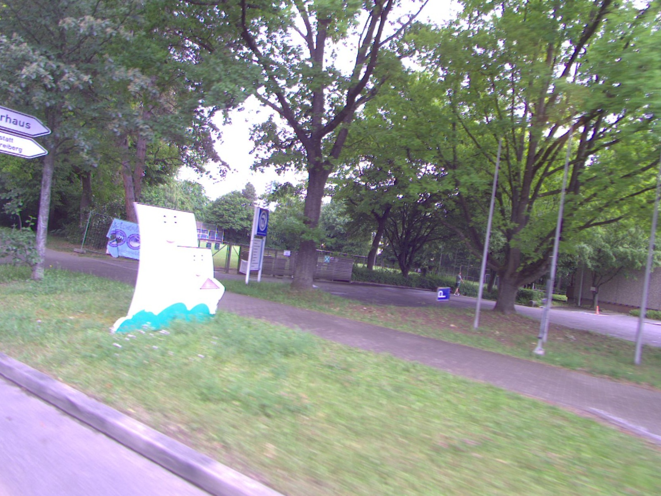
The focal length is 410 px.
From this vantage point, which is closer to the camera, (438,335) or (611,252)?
(438,335)

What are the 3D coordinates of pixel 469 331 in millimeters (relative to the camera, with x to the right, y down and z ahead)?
(4100, 2359, 11701)

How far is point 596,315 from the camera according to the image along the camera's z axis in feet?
79.2

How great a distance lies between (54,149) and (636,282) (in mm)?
35367

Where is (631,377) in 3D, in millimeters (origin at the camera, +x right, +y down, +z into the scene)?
(6247, 2597, 8031)

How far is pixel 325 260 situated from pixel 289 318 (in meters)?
16.4

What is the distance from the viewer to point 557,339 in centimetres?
1207

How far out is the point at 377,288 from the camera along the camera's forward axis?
2549 cm

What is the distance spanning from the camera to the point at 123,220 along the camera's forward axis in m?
21.3

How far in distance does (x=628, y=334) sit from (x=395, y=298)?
33.5 ft

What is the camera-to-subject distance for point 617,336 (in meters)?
15.7

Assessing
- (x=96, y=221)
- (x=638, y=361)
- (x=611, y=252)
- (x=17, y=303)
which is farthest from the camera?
(x=611, y=252)

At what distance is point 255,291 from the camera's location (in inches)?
548

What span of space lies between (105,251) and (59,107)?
14.0 metres

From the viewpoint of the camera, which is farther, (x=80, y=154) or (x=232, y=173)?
(x=232, y=173)

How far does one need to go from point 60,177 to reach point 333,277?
71.0 ft

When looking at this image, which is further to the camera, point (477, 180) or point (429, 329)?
point (477, 180)

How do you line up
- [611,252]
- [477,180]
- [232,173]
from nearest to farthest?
[477,180] → [232,173] → [611,252]

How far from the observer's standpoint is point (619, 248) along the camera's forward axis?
2869cm

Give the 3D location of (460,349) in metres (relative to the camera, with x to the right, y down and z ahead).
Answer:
(2.93, 2.19, 8.93)

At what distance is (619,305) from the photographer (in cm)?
2996

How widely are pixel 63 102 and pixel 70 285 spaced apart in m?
3.74

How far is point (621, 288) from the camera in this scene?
2991cm
